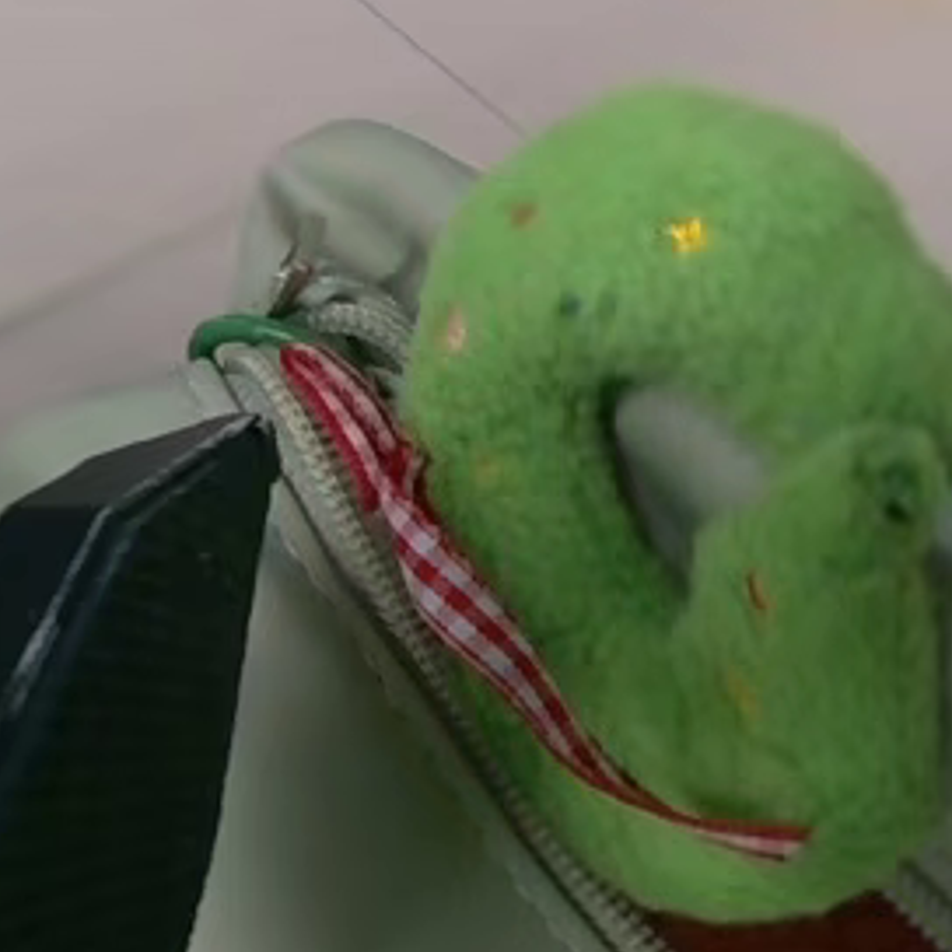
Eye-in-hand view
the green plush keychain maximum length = 7.3cm
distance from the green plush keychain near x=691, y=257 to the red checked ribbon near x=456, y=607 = 4.0cm
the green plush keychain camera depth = 11.9cm
